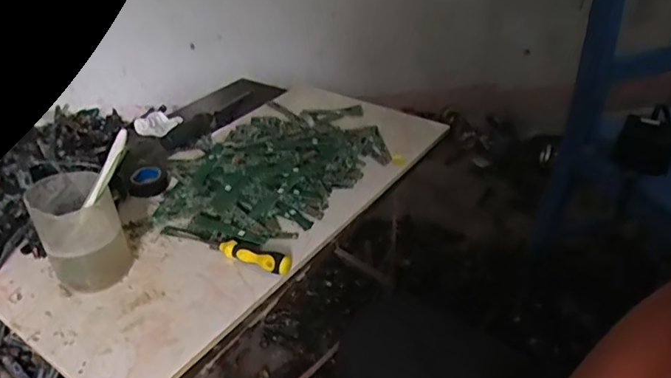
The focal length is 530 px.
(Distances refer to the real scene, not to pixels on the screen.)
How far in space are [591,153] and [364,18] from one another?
76.4 centimetres

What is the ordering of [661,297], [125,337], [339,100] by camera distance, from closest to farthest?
[661,297]
[125,337]
[339,100]

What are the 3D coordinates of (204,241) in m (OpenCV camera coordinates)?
(-0.146, 0.058, 0.587)

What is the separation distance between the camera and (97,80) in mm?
1427

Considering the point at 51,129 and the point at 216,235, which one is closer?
the point at 216,235

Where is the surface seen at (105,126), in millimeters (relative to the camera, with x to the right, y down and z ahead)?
(-635, -172, 1458)

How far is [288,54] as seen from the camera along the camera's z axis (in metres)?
1.476

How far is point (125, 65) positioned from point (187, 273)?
103.7cm

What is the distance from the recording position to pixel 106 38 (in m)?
1.381

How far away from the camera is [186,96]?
144.9cm

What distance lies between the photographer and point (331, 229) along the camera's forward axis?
616 millimetres

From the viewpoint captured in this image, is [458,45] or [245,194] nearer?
[245,194]

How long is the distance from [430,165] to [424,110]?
230 mm

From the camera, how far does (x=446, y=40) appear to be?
1247mm

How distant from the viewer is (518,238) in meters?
1.121

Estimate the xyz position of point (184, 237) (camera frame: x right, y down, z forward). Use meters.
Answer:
(-0.170, 0.054, 0.594)

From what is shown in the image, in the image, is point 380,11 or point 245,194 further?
point 380,11

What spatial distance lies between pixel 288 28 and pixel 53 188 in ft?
3.329

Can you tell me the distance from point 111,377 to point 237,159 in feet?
0.990

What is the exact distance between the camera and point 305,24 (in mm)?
1404

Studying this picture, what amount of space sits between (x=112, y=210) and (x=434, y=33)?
932 millimetres

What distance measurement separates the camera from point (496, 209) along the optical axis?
1.159 meters

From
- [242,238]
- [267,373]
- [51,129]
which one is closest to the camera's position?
[242,238]
